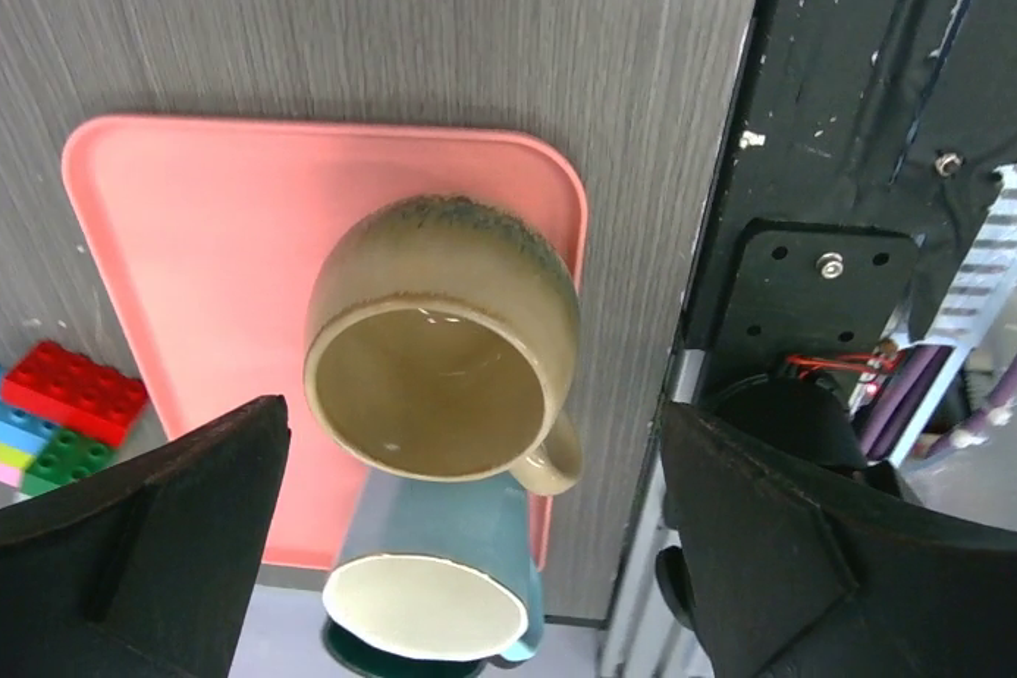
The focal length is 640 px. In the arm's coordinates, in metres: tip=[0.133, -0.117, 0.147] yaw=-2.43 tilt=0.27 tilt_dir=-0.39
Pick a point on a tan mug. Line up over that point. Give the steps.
Tan mug: at (411, 289)
Where the gripper would land: (500, 263)
Gap right in the picture ≈ -0.025 m
Gap up in the picture ≈ -0.002 m
Picture right, in the arm's axes = (cos(yaw), sin(yaw)) = (cos(-2.43), sin(-2.43)) = (-0.757, -0.653)
Picture up, in the arm's axes = (-sin(yaw), cos(yaw)) = (0.653, -0.757)
Move = gap right * picture right + gap up * picture up = -0.025 * (-0.757, -0.653) + (-0.002) * (0.653, -0.757) = (0.018, 0.018) m
Target = tip + move = (0.133, -0.117) + (0.018, 0.018) = (0.151, -0.099) m
Length of the move = sqrt(0.018^2 + 0.018^2) = 0.025 m
Lined up to begin with (within 0.02 m)? 0.025 >= 0.02, so no
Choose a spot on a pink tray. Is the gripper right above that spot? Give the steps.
Pink tray: at (216, 201)
Where the gripper would land: (500, 263)
Gap right in the picture ≈ -0.132 m
Gap up in the picture ≈ -0.017 m (as if seen from straight overhead; perspective puts the point's pixel above the landing spot)
Picture right, in the arm's axes = (cos(yaw), sin(yaw)) = (cos(-2.43), sin(-2.43)) = (-0.757, -0.653)
Picture up, in the arm's axes = (-sin(yaw), cos(yaw)) = (0.653, -0.757)
Move = gap right * picture right + gap up * picture up = -0.132 * (-0.757, -0.653) + (-0.017) * (0.653, -0.757) = (0.089, 0.099) m
Target = tip + move = (0.133, -0.117) + (0.089, 0.099) = (0.222, -0.018) m
Length of the move = sqrt(0.089^2 + 0.099^2) = 0.133 m
Lined up (within 0.02 m)? 0.133 >= 0.02, so no
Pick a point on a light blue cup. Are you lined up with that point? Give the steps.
Light blue cup: at (433, 590)
Where the gripper would land: (500, 263)
Gap right in the picture ≈ -0.020 m
Gap up in the picture ≈ -0.128 m
Picture right, in the arm's axes = (cos(yaw), sin(yaw)) = (cos(-2.43), sin(-2.43)) = (-0.757, -0.653)
Picture up, in the arm's axes = (-sin(yaw), cos(yaw)) = (0.653, -0.757)
Move = gap right * picture right + gap up * picture up = -0.020 * (-0.757, -0.653) + (-0.128) * (0.653, -0.757) = (-0.068, 0.110) m
Target = tip + move = (0.133, -0.117) + (-0.068, 0.110) = (0.065, -0.007) m
Length of the move = sqrt((-0.068)^2 + 0.110^2) = 0.129 m
Lined up (within 0.02 m)? 0.129 >= 0.02, so no
